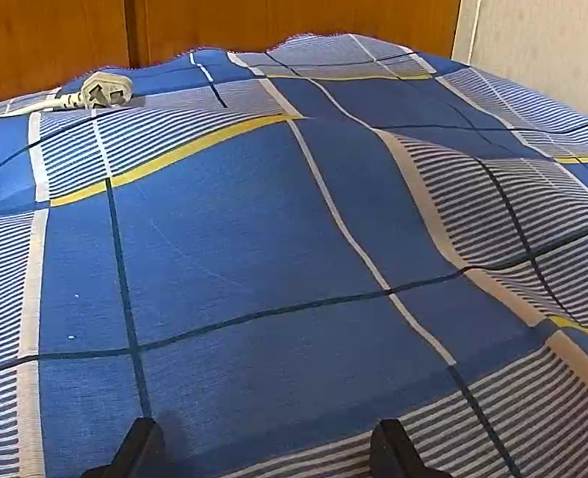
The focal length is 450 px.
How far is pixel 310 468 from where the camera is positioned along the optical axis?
11.0 centimetres

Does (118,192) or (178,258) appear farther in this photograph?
(118,192)

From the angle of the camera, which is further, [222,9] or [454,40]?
[454,40]

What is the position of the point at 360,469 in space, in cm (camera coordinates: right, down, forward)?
(1.9, 6.2, 11.0)

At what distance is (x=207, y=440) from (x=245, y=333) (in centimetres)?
4.2

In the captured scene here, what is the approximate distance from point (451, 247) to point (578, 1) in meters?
0.38

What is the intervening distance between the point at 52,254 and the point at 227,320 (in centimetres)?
8.7

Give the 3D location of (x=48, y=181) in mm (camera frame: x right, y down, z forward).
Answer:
(-133, -35, 220)

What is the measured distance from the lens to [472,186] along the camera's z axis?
20.1 cm

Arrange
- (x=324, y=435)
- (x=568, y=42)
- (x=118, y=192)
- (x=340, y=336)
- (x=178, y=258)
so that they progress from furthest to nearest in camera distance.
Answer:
(x=568, y=42)
(x=118, y=192)
(x=178, y=258)
(x=340, y=336)
(x=324, y=435)

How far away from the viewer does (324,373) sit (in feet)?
0.45

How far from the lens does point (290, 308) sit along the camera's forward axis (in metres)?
0.16

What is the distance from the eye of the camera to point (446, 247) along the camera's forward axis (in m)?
0.20

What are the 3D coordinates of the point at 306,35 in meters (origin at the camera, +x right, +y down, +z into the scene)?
(0.016, -0.222, 0.456)

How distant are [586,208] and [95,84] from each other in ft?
1.03

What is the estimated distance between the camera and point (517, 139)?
0.32 m

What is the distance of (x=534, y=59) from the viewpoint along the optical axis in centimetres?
44.0

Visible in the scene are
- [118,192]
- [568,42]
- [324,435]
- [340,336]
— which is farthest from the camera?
[568,42]

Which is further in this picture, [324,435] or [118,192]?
[118,192]

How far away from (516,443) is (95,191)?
0.703 ft

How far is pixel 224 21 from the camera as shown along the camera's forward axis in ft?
1.38

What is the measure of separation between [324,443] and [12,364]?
106mm

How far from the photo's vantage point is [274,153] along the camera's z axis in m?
0.21
